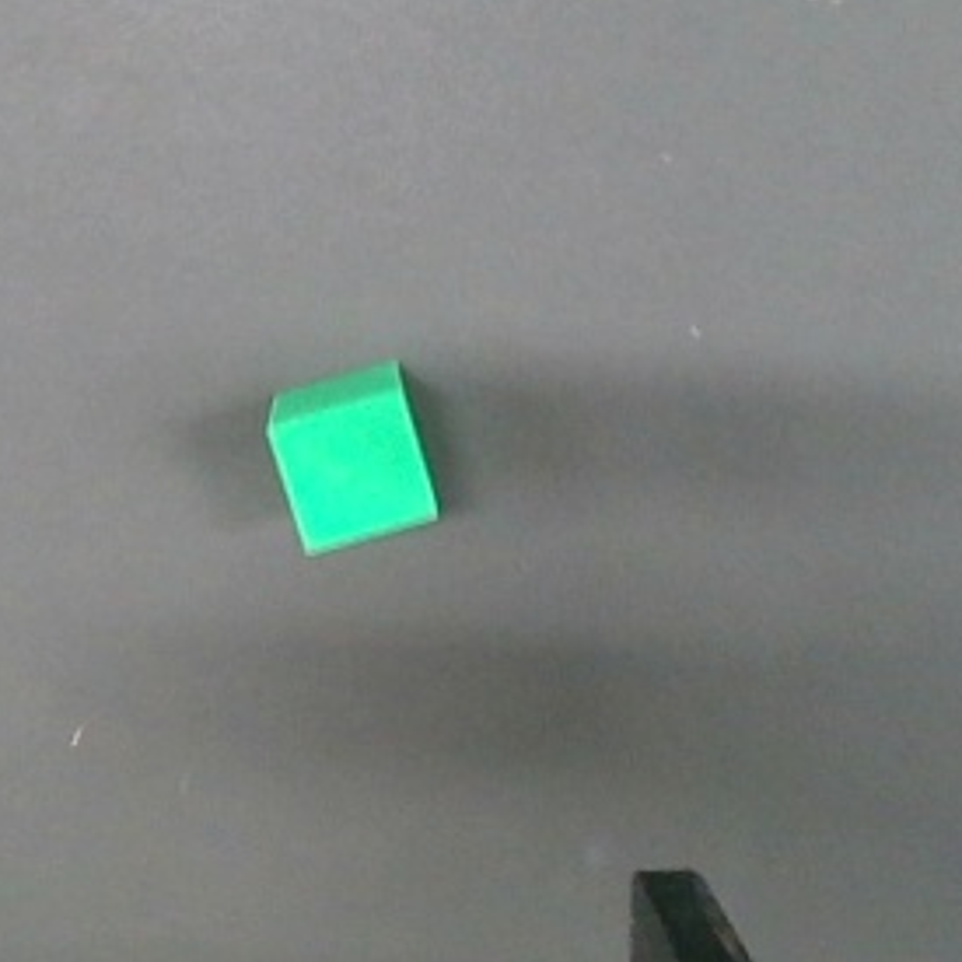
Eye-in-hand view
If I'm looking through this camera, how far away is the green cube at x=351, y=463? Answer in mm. 341 mm
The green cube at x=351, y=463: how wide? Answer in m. 0.037 m
